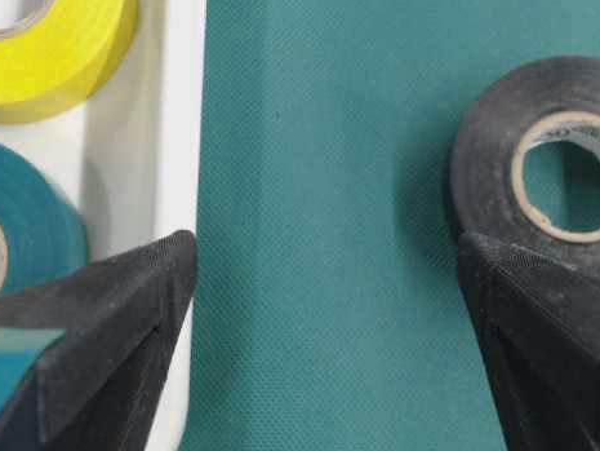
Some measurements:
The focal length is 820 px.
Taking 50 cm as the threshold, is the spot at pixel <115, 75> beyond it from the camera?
No.
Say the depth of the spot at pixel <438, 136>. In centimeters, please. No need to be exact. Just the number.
24
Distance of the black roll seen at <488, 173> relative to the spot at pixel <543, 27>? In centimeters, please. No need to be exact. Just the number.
6
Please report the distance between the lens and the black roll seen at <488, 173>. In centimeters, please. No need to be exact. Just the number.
22
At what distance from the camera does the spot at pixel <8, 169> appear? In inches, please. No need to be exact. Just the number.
9
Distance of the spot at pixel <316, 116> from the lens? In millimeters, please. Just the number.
246
